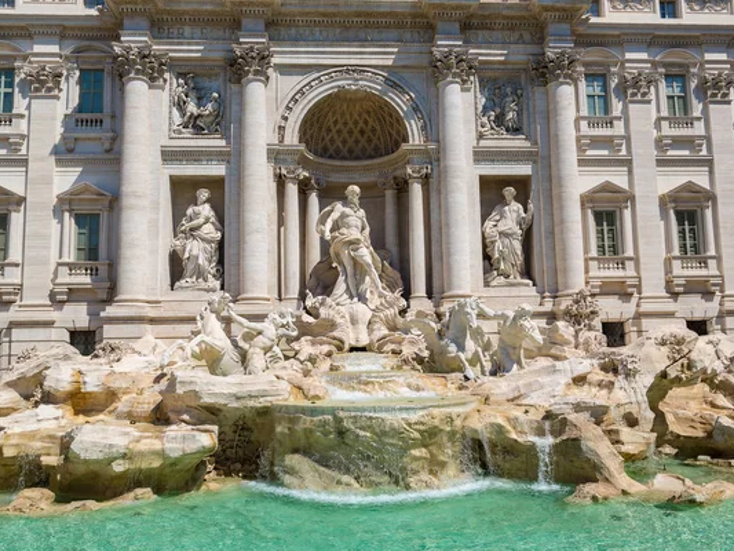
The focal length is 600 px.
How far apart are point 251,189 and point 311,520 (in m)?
12.0

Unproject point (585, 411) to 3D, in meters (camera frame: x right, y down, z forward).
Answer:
(4.44, 2.75, 12.29)

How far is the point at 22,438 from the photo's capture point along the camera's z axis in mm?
11099

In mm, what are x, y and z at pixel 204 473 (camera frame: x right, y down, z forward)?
(-3098, 3767, 11476)

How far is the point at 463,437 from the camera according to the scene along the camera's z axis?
11.6m

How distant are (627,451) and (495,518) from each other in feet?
13.9

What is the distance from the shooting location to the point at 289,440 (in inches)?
445

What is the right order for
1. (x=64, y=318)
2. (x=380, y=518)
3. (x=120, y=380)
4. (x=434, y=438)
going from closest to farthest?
(x=380, y=518), (x=434, y=438), (x=120, y=380), (x=64, y=318)

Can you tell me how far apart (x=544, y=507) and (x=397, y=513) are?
2.41 meters

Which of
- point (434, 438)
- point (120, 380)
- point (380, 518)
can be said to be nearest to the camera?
point (380, 518)

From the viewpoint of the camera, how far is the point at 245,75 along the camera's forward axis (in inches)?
767

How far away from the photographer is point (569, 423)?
11.4 metres

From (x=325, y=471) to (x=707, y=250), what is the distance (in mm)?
16296

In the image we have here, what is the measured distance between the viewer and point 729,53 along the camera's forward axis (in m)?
21.7

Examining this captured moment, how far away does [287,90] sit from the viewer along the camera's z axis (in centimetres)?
2010

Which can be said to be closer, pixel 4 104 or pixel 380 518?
pixel 380 518

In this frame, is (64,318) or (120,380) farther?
(64,318)

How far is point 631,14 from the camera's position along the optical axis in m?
21.6

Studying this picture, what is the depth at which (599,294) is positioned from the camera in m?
20.0

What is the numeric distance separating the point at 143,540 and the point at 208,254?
11.9 m

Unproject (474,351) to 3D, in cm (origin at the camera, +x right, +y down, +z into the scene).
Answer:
(270, 192, 1519)

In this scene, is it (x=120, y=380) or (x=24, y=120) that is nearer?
(x=120, y=380)

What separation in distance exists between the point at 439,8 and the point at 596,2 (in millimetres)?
6142
